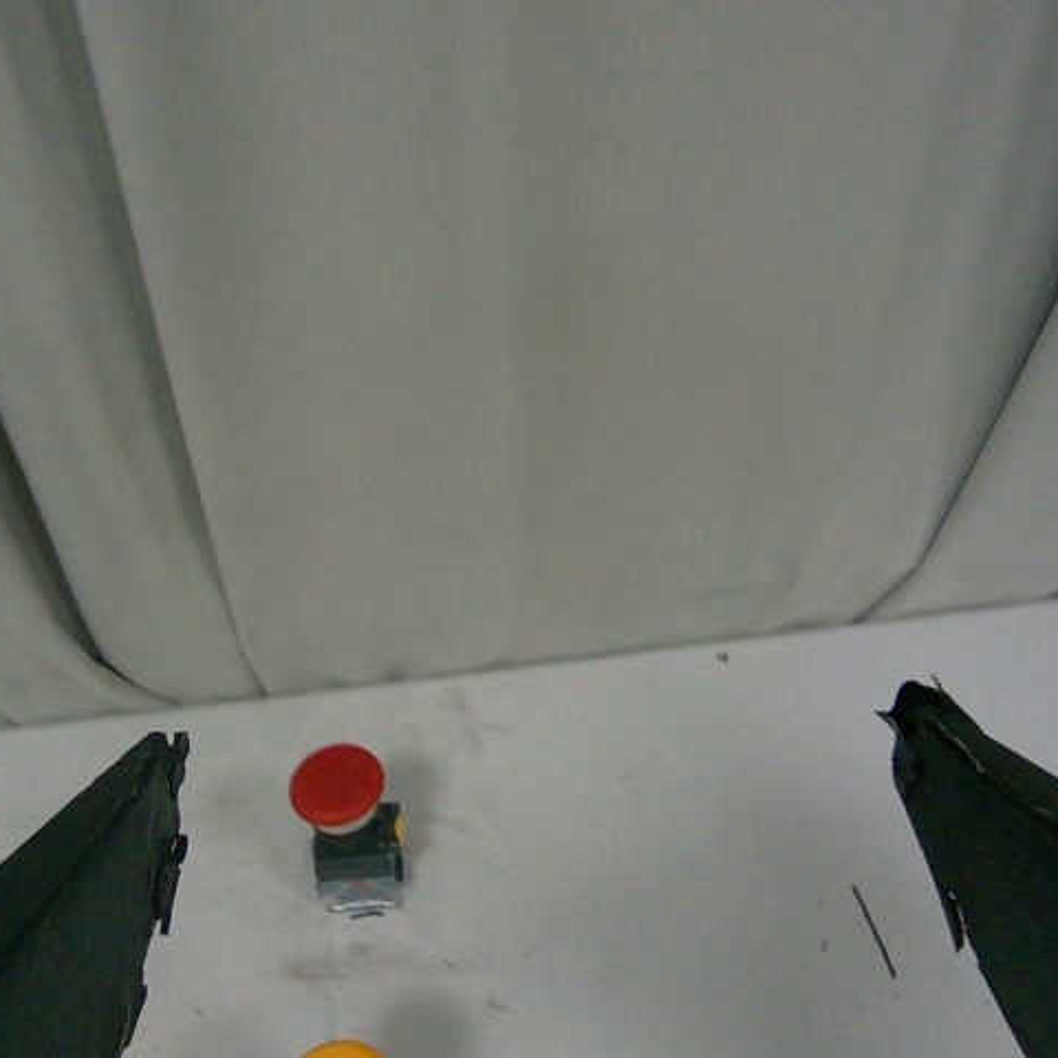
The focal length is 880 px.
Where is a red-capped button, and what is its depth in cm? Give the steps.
Location: (333, 792)
Edge pixels: (316, 827), (358, 745)
Size in pixels = √((358 − 316)² + (827 − 745)²) = 92 px
Physical size ≈ 3.6 cm
Distance = focal length × physical size ÷ size in pixels = 880 × 3.6 ÷ 92 = 34.4 cm
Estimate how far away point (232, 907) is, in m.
0.39
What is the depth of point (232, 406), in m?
0.33
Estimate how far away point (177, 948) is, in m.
0.38
